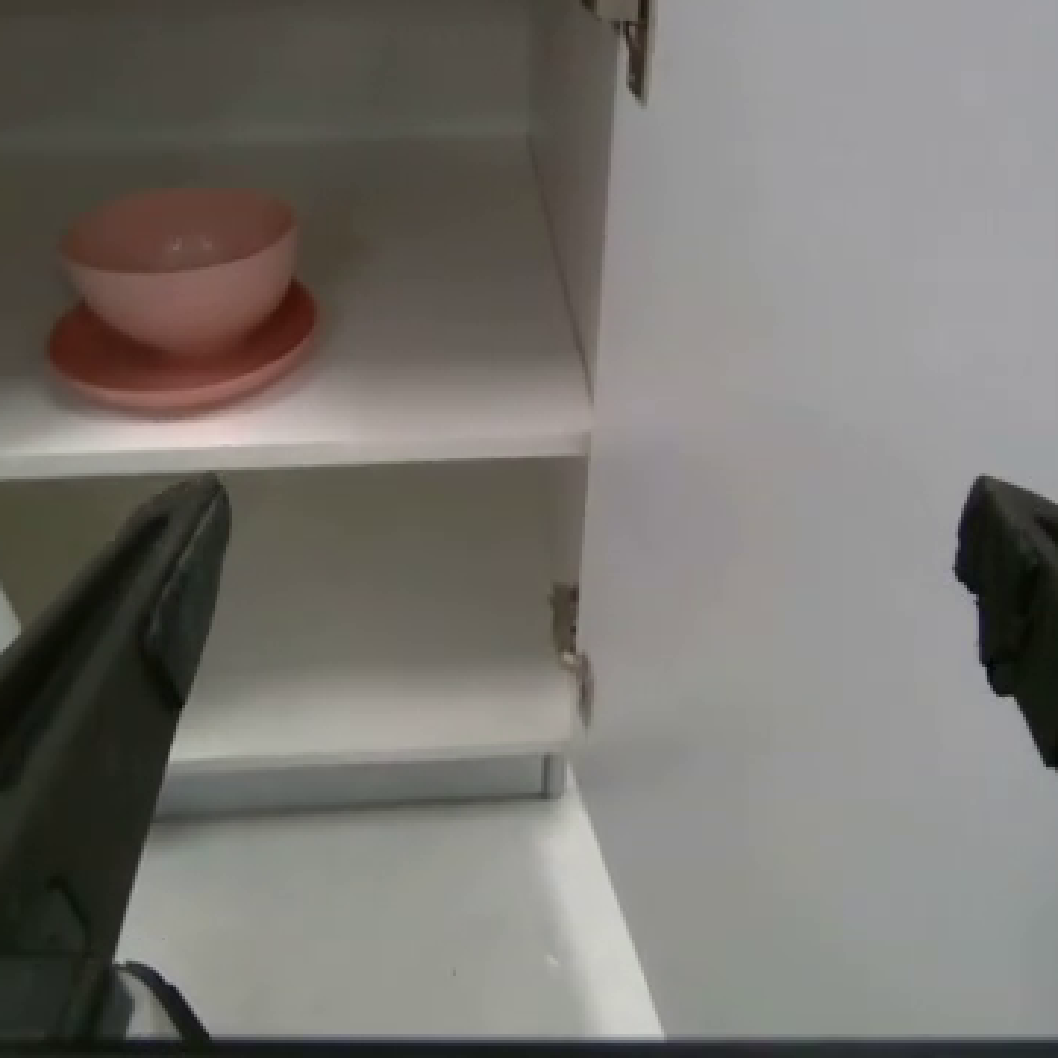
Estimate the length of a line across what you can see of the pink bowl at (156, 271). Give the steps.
Actual size: about 12.2 cm
Endpoints: (69, 271), (292, 271)
Size in pixels = 292 - 69 = 223 px
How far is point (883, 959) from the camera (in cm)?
29.3
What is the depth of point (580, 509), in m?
0.63
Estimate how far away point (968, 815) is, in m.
0.24
